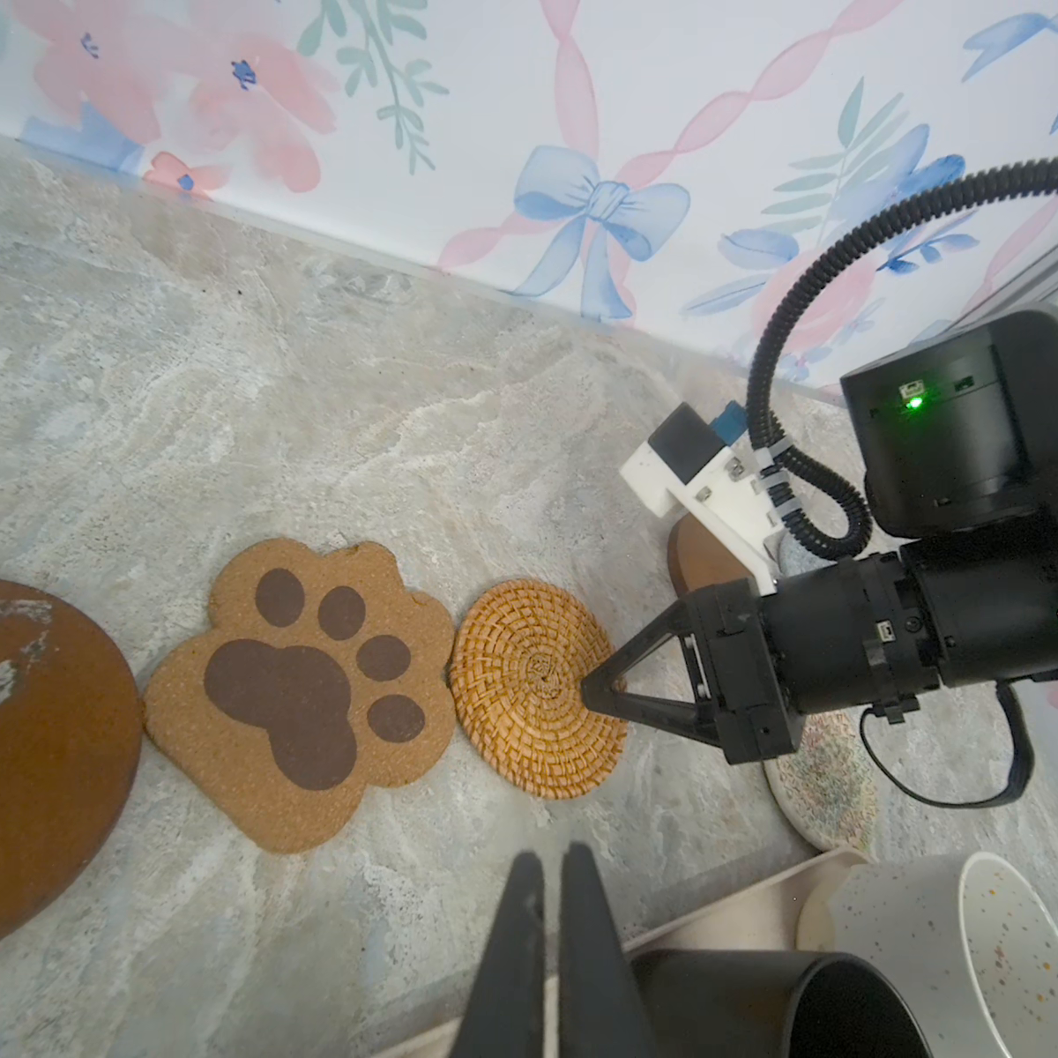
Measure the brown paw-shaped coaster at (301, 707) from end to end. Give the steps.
Real size ≈ 10.9 cm
Edges: (213, 587), (406, 783)
Size in pixels = √((406 - 213)² + (783 - 587)²) = 275 px
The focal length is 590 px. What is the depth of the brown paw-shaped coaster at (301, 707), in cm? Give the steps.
Depth = focal length × real size / size in pixels = 590 × 10.9 / 275 = 23.4 cm
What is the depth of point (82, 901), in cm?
18.7
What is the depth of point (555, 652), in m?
0.318
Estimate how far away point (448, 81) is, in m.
0.344
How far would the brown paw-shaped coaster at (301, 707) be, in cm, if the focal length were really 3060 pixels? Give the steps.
Depth = focal length × real size / size in pixels = 3060 × 10.9 / 275 = 121.3 cm
